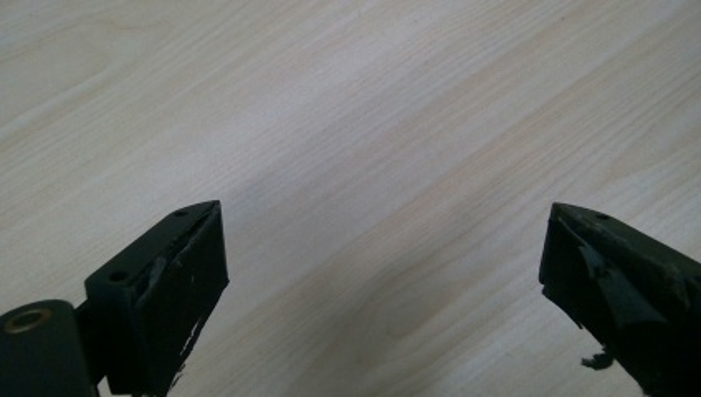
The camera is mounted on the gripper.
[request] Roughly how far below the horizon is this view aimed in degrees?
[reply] 77 degrees
